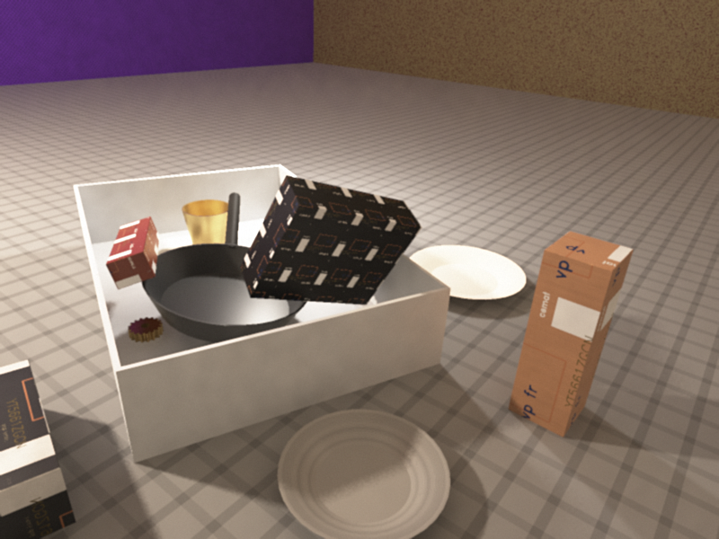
- Between the plate at (363, 476) and the pan at (214, 289), what's closest to the camera? Reply in plain English.
- Weighing the plate at (363, 476) against the pan at (214, 289) for camera distance, the nearer is the plate.
- Need the farther of the cup at (206, 225) and the gear at (146, 330) from the camera. Reply in plain English.
- Comparing the gear at (146, 330) and the cup at (206, 225), the more distant object is the cup.
- Figure out whether pixel (663, 516) or pixel (705, 204) is nearer the camera. Reply in plain English.
- Of pixel (663, 516) and pixel (705, 204), the one nearer the lens is pixel (663, 516).
- How much farther off is pixel (610, 162) than pixel (328, 492) in cm? Reply in plain English.
- Measured from the camera, pixel (610, 162) sits behind pixel (328, 492) by 125.3 centimeters.
- Estimate the distance from the camera to pixel (515, 291). (in cm) Reply in plain English.
- Pixel (515, 291) appears at a camera distance of 88.6 centimeters.
